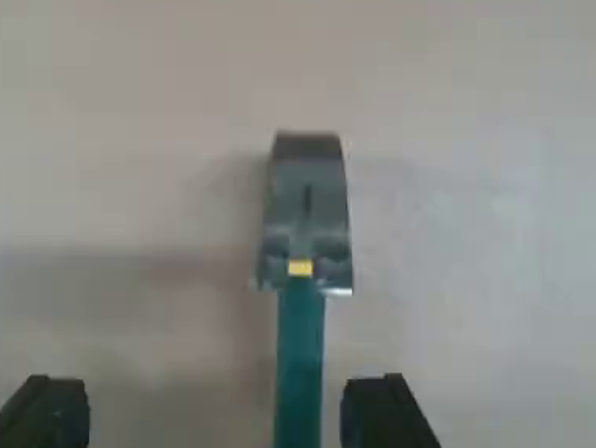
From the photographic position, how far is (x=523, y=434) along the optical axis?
0.239 metres

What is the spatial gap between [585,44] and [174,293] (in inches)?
7.59

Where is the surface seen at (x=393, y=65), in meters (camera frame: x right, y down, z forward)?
(0.038, -0.064, 0.244)

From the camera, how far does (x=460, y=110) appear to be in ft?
0.802

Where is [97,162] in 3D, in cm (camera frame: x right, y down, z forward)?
(-8.1, -2.5, 23.8)

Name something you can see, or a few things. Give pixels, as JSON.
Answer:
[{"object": "hammer", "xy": [299, 417]}]

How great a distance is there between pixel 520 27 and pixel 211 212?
0.476 ft

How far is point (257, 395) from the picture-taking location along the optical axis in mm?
235

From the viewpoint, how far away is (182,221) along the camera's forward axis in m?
0.238

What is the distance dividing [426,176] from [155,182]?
0.107 m

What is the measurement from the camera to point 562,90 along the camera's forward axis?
0.247 m

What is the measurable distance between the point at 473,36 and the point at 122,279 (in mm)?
171

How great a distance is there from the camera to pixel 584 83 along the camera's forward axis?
0.247m

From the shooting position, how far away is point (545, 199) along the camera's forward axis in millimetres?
244

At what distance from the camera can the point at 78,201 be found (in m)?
0.237
